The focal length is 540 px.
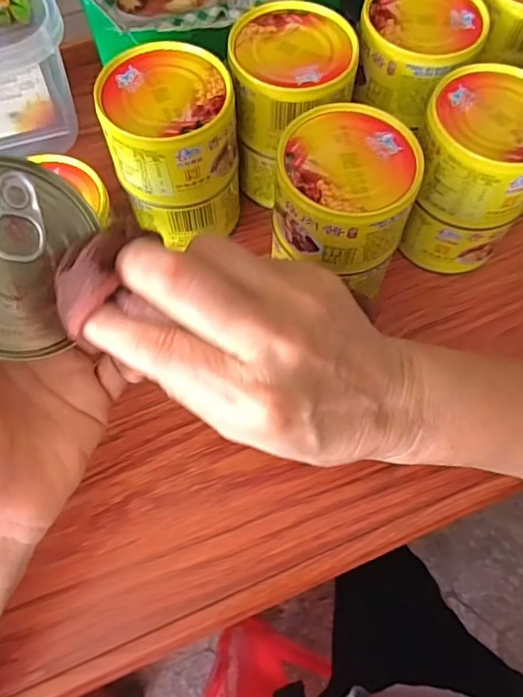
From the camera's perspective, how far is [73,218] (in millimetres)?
215

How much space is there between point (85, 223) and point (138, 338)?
0.195 feet

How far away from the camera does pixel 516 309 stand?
13.54 inches

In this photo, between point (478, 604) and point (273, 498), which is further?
point (478, 604)

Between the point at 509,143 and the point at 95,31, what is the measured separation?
9.37 inches

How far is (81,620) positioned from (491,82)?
1.145ft

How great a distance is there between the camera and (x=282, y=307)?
0.627 feet

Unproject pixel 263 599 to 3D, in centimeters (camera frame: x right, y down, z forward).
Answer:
(0.1, 12.6, 27.1)

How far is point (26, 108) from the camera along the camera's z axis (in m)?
0.360

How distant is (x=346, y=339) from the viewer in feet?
0.687

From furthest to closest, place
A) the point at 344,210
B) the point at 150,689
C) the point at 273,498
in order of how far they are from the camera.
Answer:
the point at 150,689
the point at 273,498
the point at 344,210

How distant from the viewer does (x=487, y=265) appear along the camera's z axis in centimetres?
36.1

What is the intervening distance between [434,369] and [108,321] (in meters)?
0.141

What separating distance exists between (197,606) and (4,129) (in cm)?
31.6

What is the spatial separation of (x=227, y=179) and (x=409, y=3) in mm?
150

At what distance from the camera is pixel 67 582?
0.270m

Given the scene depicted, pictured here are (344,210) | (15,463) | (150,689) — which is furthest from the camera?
(150,689)

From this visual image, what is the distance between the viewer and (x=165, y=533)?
280mm

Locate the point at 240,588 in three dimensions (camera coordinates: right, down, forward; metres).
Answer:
(-0.010, 0.121, 0.271)

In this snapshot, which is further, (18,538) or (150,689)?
(150,689)

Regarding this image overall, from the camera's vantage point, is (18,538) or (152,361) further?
(18,538)

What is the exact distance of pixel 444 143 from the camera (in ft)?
0.907

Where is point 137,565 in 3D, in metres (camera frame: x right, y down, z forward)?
(-0.063, 0.110, 0.274)
